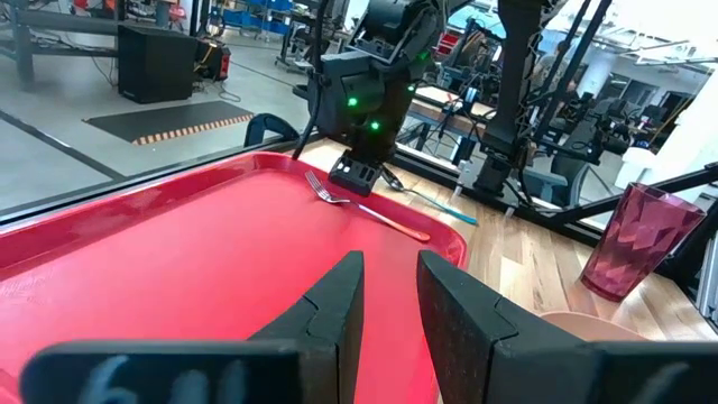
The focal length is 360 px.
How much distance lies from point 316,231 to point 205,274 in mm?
155

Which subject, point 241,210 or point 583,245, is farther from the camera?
point 583,245

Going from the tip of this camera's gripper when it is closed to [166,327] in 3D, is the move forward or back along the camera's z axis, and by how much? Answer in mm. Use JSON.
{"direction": "forward", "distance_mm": 167}

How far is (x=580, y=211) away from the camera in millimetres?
683

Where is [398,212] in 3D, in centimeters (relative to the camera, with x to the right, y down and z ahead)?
(5.7, 1.1, 55.6)

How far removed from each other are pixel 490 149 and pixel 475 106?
1390 mm

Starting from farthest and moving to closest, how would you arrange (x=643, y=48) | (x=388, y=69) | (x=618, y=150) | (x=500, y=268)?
(x=643, y=48) > (x=618, y=150) > (x=500, y=268) > (x=388, y=69)

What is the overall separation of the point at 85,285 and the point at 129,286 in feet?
0.100

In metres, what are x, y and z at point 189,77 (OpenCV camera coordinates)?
(-1.658, -1.224, 3.472)

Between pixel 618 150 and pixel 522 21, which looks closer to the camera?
pixel 522 21

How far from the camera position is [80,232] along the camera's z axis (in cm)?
32.8

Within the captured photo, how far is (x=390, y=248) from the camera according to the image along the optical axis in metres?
0.475

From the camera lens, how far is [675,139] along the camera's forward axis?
3.917 metres

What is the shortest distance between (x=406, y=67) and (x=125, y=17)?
425.8 cm

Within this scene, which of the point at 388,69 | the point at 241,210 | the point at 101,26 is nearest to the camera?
the point at 388,69

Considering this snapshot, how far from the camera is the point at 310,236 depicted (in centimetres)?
44.8

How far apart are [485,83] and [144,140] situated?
2250 millimetres

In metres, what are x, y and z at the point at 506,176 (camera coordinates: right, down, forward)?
(0.288, -0.057, 0.721)

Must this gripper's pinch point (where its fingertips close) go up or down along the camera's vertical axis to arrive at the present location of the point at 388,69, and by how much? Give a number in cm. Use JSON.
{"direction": "up", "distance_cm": 15.8}

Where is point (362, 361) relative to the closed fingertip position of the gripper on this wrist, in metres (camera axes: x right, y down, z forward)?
(-0.009, 0.111, 0.192)

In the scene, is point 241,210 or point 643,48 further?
point 643,48

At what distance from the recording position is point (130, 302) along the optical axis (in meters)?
0.287

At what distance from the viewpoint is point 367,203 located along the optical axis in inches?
22.35

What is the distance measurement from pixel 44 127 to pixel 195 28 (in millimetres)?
2680

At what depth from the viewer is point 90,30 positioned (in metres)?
3.045

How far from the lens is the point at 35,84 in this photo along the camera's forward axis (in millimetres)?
2782

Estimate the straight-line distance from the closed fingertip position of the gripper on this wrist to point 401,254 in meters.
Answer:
0.366
